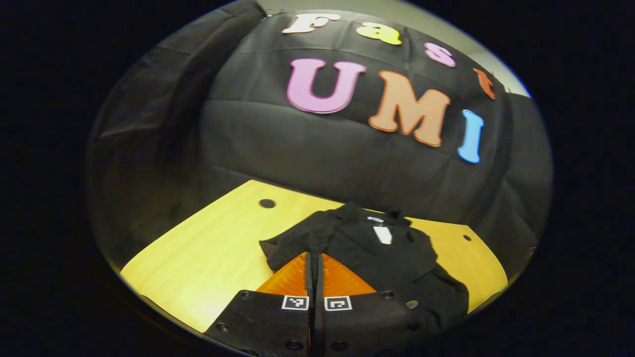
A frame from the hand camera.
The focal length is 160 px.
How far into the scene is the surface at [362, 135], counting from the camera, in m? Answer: 0.538 m
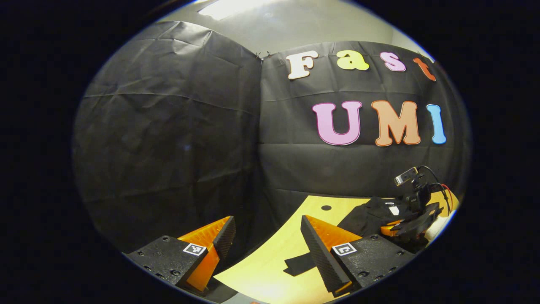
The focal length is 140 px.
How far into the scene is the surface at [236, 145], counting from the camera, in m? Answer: 0.753 m
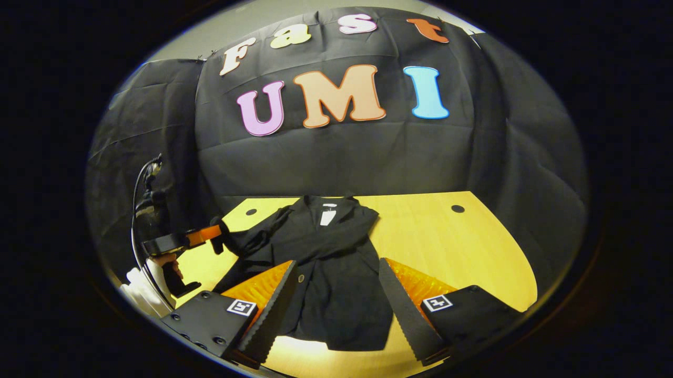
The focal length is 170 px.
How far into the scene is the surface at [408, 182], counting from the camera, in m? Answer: 0.725 m
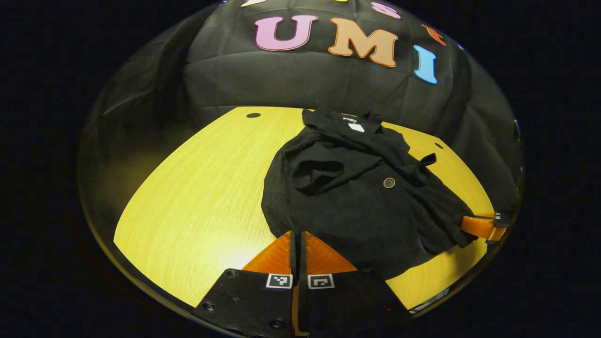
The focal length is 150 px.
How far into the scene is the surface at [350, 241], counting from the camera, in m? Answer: 0.159 m
